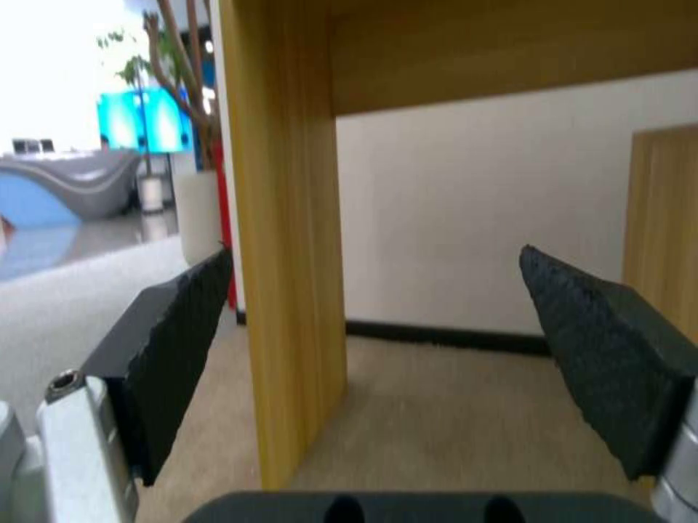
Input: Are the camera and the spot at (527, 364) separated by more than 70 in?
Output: no
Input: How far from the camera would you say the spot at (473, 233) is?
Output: 41.6 in
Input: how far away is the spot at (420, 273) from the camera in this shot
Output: 44.5 in
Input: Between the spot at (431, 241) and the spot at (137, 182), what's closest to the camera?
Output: the spot at (431, 241)
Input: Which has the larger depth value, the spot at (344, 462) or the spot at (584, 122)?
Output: the spot at (584, 122)
